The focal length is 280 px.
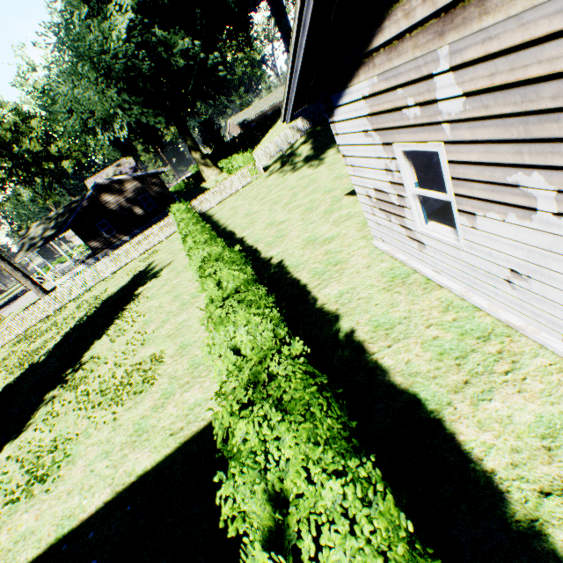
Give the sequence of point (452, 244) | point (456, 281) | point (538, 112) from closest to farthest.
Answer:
point (538, 112) < point (452, 244) < point (456, 281)

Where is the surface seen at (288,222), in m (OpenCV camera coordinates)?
(0.28, -2.54, 12.05)

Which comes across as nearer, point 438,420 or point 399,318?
point 438,420

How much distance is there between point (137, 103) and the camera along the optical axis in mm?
30344

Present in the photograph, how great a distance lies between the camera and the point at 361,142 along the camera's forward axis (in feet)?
16.7

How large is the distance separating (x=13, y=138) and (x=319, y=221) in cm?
5108

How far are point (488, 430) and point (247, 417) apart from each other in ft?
9.08

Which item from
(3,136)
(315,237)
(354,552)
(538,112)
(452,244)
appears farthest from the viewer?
(3,136)

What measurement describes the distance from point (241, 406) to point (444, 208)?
21.9ft

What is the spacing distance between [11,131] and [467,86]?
5900cm

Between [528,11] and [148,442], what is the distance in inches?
309

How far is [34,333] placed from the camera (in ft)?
63.7

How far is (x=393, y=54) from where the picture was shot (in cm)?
330

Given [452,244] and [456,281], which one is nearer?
[452,244]

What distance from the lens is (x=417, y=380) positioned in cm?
409

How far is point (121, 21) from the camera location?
23.0m

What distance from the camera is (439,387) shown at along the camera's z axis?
3.86 metres

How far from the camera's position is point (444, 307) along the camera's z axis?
4.83m

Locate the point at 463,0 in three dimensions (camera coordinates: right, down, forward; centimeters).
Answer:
(149, -231, 232)

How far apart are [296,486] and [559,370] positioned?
3488 millimetres

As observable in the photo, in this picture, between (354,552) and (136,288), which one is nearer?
(354,552)

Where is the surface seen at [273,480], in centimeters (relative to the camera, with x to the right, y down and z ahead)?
(-7, 158, 223)

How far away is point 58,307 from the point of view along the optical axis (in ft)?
71.1
